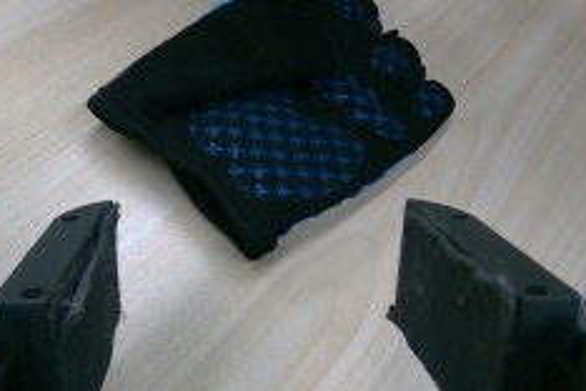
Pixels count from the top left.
Operator: Estimate the camera's range to the glove near (281,104). Use inches. Leave out the unit.
Robot: 6.8
Operator: Please work out how wide the glove near (281,104) is. Use inches. Leave out the unit.
Robot: 2.9
